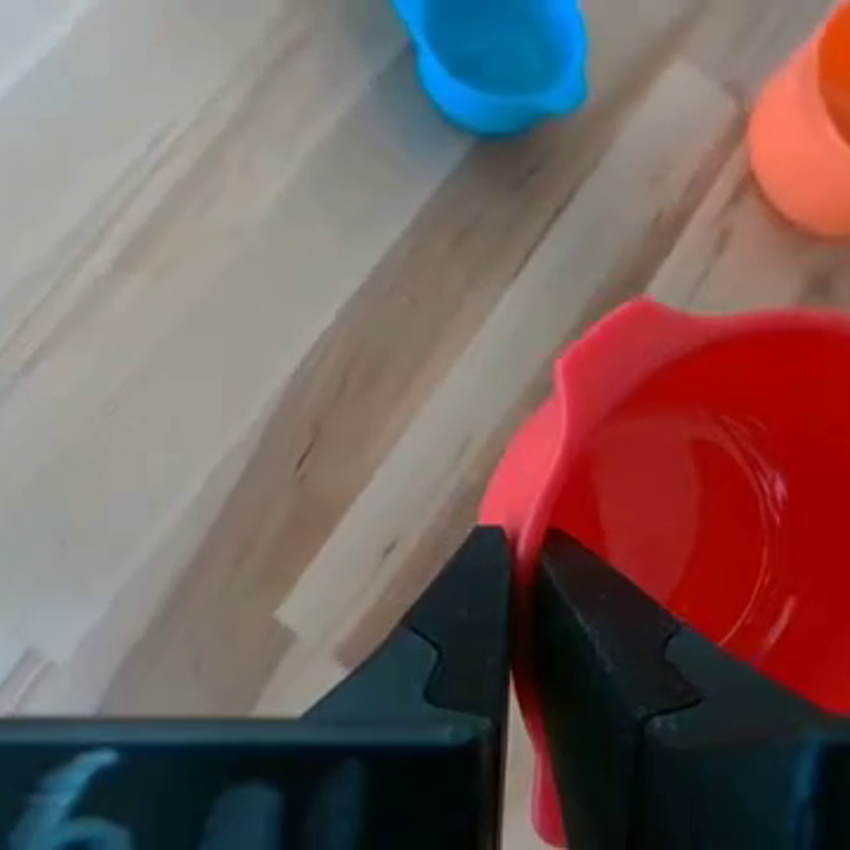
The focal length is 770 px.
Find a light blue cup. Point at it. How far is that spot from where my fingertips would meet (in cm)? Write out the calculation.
Where the fingertips would meet: pixel (524, 565), depth ≈ 11.0 cm
Light blue cup: pixel (497, 55), depth ≈ 29.6 cm
Forward = object depth − fingertip depth = 29.6 − 11.0 = 18.6 cm
Right of the fingertips ≈ 0.7 cm
Down from the fingertips ≈ -16.5 cm
Total distance = √(forward² + right² + down²) = √(18.6² + 0.7² + (-16.5)²) = 24.9 cm
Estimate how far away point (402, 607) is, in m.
0.262
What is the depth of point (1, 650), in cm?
23.2
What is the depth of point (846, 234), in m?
0.314
